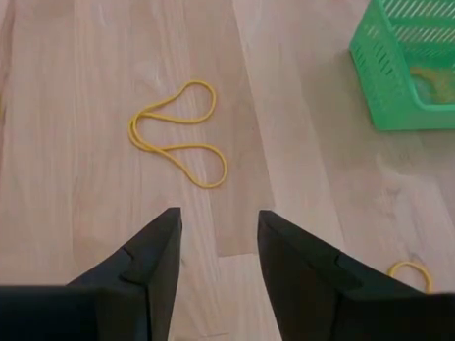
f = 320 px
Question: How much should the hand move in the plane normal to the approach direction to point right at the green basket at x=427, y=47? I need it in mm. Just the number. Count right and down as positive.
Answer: (214, -57)

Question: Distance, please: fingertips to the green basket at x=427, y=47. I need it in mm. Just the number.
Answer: 315

